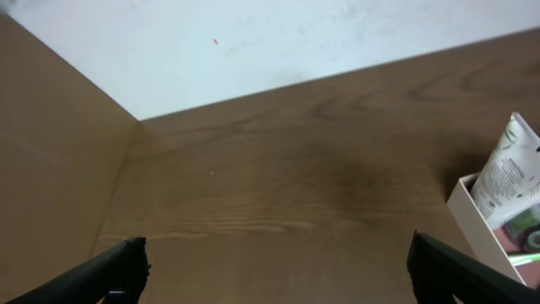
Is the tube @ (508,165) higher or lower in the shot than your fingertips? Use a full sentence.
The tube @ (508,165) is higher in the shot.
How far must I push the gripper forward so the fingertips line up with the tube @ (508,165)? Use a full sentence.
Projected onto the approach axis, the distance from the fingertips to the tube @ (508,165) comes to 165 mm.
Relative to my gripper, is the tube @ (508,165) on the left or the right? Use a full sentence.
To reach the tube @ (508,165), the hand has to go right.
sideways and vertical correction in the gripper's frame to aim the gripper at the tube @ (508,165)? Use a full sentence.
To line the gripper up with the tube @ (508,165) in its own frame, it should move 235 mm right and 58 mm down.
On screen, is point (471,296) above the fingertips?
No.
